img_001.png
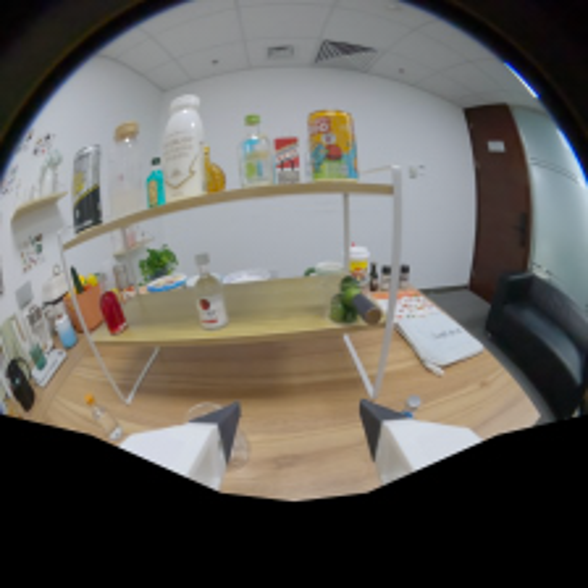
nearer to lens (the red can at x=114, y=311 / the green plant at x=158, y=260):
the red can
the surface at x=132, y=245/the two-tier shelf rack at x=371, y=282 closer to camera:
the two-tier shelf rack at x=371, y=282
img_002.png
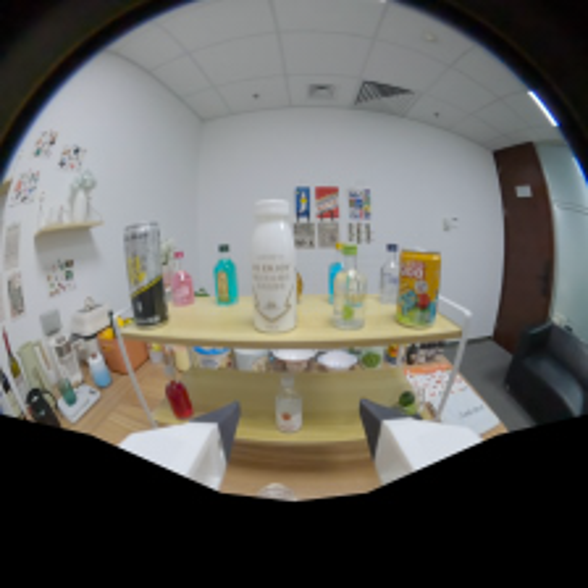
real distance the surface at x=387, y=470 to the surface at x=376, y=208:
2174 millimetres
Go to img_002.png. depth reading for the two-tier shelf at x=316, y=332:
262 millimetres
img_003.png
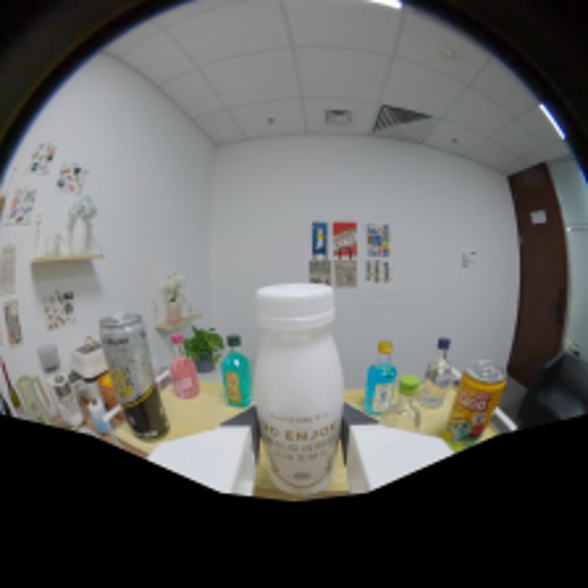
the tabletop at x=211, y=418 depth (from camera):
253 millimetres
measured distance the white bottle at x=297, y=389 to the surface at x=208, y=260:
2134 millimetres
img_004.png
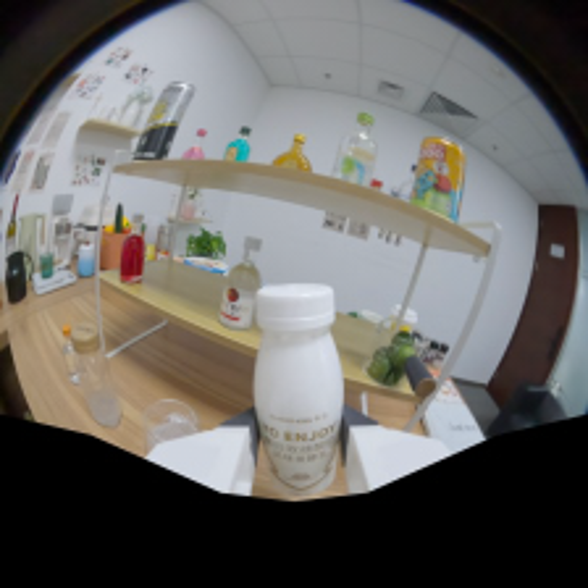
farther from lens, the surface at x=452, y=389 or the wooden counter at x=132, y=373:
the surface at x=452, y=389
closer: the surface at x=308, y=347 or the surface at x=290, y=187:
the surface at x=308, y=347
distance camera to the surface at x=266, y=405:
93 millimetres
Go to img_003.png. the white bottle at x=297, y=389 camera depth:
90 millimetres
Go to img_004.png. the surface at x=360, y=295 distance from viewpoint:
2032 millimetres
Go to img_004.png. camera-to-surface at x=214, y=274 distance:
414 millimetres
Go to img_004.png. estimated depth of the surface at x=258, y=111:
1748 millimetres
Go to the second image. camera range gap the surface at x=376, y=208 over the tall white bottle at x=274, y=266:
1680 millimetres
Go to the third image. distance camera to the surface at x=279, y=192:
1925 millimetres
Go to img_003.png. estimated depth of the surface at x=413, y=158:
1743 millimetres
